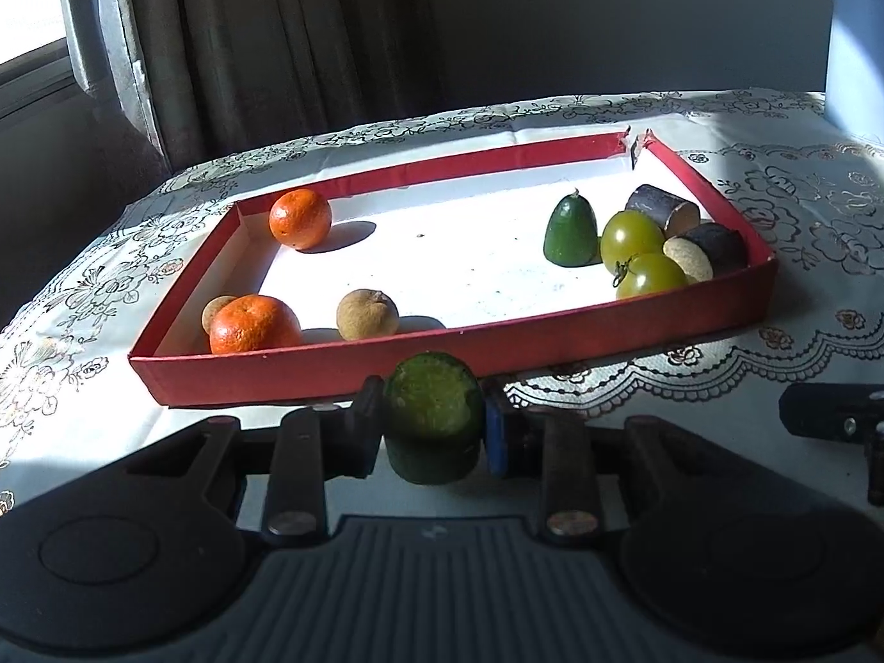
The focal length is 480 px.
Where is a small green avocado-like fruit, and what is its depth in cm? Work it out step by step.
Pixel: (572, 233)
Edges: (571, 194), (571, 267)
Apparent span = 267 - 194 = 73 px
Real span: about 4.1 cm
Depth = focal length * real span / apparent span = 480 * 4.1 / 73 = 27.0 cm
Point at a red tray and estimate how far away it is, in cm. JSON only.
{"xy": [326, 369], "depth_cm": 19.5}
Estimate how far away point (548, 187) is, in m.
0.347
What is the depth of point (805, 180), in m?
0.309
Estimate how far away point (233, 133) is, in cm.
71.4
